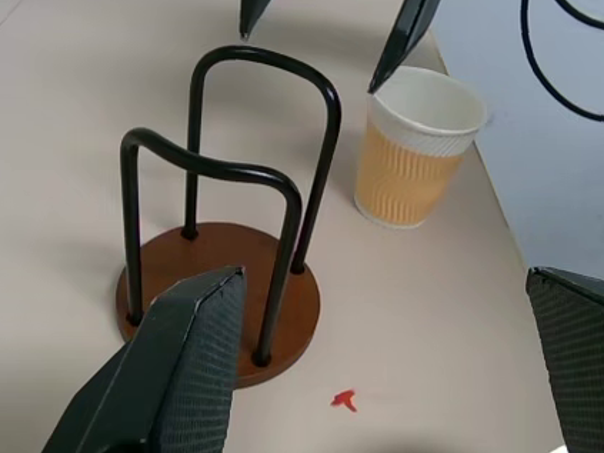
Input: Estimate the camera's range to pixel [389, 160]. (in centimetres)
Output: I'd estimate 33.3 centimetres.
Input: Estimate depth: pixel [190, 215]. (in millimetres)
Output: Maybe 308 millimetres.
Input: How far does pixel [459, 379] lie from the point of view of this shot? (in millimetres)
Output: Roughly 291 millimetres from the viewpoint.
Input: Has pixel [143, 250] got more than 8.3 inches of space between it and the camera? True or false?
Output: True.
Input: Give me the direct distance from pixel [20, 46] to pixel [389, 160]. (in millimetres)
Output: 305 millimetres
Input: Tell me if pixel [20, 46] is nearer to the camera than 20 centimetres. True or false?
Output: False.
